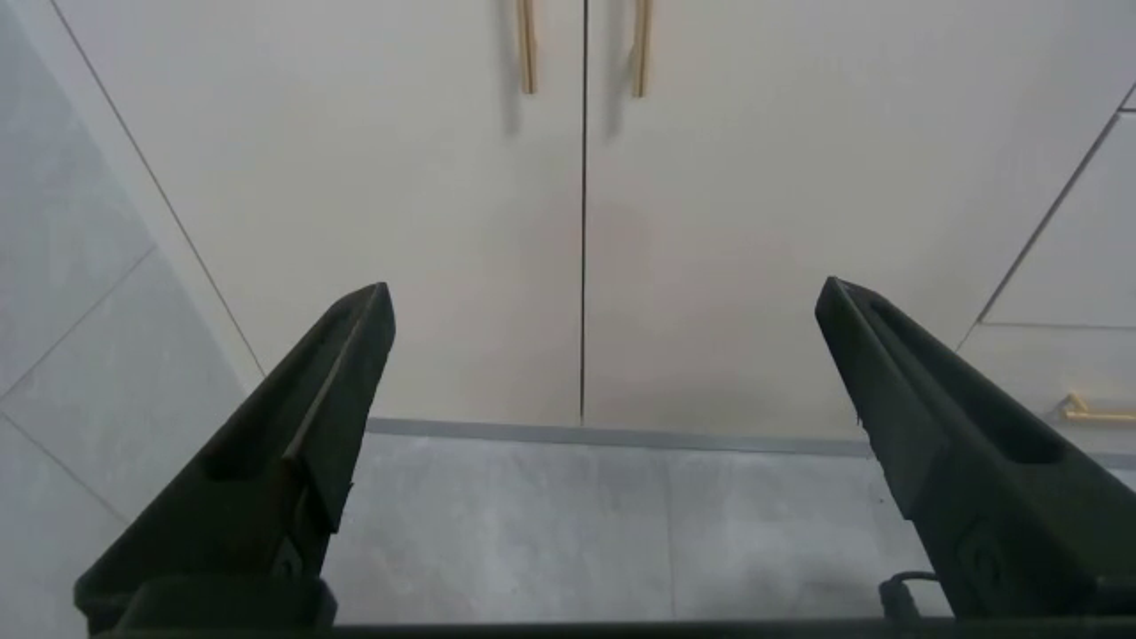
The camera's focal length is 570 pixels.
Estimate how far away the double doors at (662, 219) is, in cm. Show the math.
Actual size ≈ 78.7 cm
Endpoints: (180, 219), (1041, 219)
Size in pixels = 1041 - 180 = 861 px
Distance = focal length · actual size / size in pixels = 570 · 78.7 / 861 = 52.1 cm
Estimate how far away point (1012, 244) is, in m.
0.509
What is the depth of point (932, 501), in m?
0.087
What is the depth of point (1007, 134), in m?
0.440
